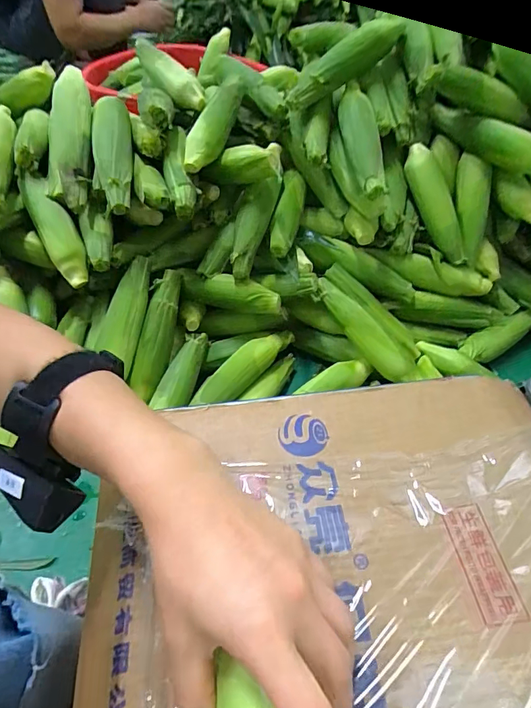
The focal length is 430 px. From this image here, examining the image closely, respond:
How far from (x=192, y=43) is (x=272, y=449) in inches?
62.49

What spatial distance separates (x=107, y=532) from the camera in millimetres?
302

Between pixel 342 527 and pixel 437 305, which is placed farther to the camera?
pixel 437 305

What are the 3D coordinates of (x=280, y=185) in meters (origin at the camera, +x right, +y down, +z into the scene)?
(0.026, -0.283, 0.717)

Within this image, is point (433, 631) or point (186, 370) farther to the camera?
point (186, 370)

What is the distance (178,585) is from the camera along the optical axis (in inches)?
8.31

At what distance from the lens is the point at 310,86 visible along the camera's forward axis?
693 mm

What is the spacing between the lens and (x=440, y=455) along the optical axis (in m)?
0.345

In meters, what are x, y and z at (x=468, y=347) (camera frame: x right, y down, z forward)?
(0.362, -0.012, 0.758)

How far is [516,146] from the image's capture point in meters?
0.685

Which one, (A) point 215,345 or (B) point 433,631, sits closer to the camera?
(B) point 433,631

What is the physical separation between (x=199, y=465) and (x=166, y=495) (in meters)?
0.025

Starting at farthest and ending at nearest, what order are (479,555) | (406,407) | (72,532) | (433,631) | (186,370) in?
(186,370) > (72,532) > (406,407) > (479,555) > (433,631)

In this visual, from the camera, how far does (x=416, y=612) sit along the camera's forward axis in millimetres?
271

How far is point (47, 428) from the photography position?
25.8cm

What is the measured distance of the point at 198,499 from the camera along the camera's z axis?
0.737 ft

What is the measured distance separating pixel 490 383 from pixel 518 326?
0.460 m

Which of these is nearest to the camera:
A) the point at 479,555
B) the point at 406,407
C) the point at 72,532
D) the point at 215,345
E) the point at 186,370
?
the point at 479,555

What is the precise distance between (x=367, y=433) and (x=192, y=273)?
48.3cm

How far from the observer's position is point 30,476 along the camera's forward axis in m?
0.265

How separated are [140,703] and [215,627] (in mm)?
97

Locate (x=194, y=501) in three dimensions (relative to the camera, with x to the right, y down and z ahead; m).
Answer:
(-0.037, 0.077, 0.223)

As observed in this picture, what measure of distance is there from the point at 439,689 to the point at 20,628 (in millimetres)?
281
